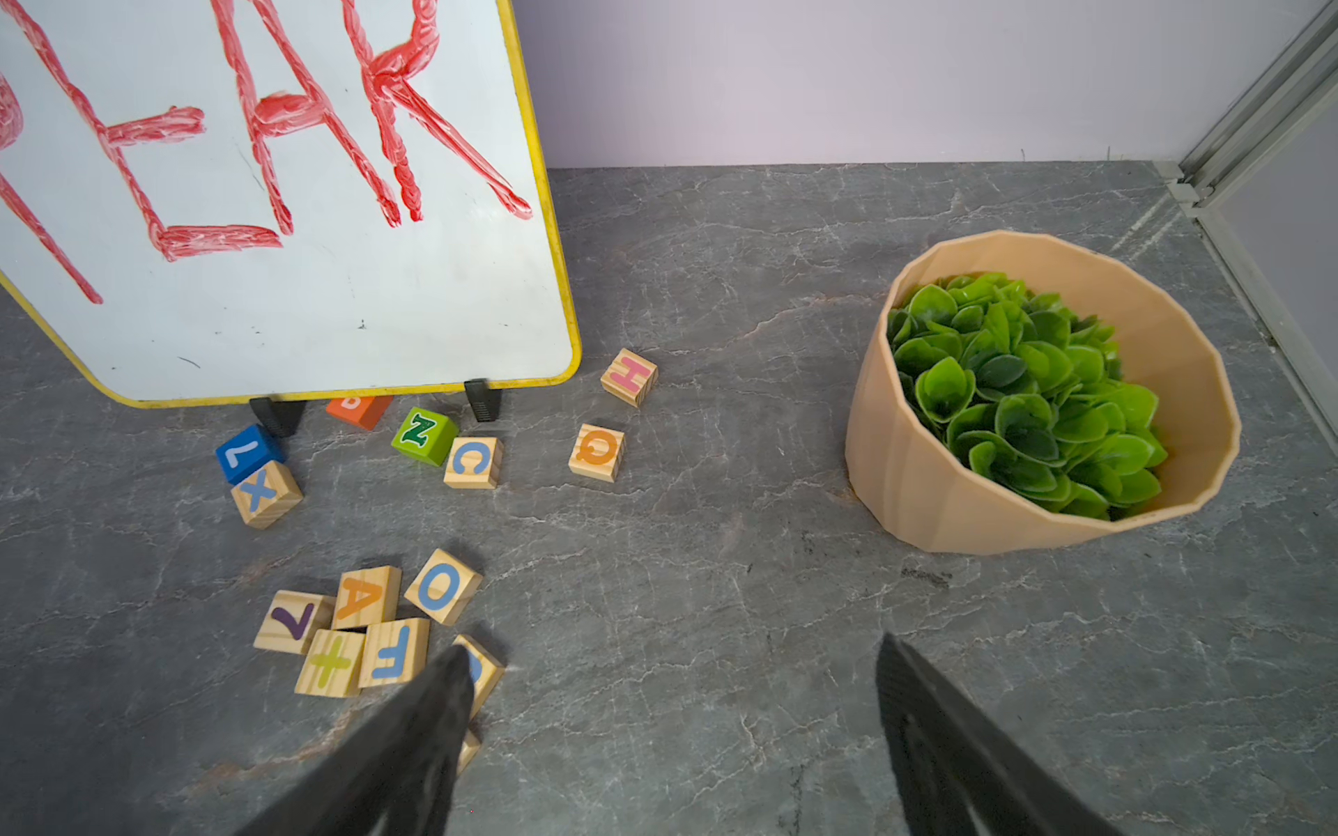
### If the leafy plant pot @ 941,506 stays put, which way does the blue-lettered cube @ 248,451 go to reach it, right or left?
right

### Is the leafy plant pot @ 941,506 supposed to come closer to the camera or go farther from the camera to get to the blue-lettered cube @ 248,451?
farther

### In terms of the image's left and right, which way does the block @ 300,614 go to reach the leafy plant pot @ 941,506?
right

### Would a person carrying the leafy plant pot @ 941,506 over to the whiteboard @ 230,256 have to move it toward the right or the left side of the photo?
left

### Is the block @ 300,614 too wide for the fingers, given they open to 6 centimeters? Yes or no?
no

